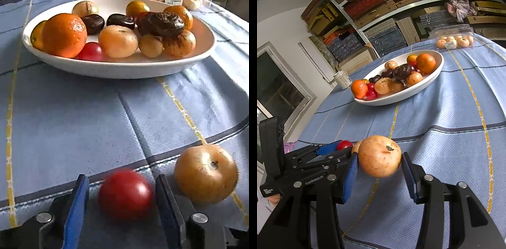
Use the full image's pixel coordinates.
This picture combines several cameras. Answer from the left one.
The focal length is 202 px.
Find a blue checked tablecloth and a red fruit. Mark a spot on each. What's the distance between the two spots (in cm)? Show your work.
Blue checked tablecloth: at (23, 119), depth ≈ 16.8 cm
Red fruit: at (125, 195), depth ≈ 10.4 cm
Gap in the image plane ≈ 10.2 cm
Depth gap = 16.8 - 10.4 = 6.4 cm
Straight-line distance = sqrt(gap in the image plane^2 + depth gap^2) = sqrt(10.2^2 + 6.4^2) = 12.0 cm
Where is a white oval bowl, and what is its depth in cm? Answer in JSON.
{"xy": [121, 68], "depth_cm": 16.2}
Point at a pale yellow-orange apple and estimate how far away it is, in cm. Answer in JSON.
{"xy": [206, 173], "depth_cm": 11.3}
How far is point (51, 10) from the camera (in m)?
0.272
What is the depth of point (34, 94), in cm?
18.9
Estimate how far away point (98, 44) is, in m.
0.199
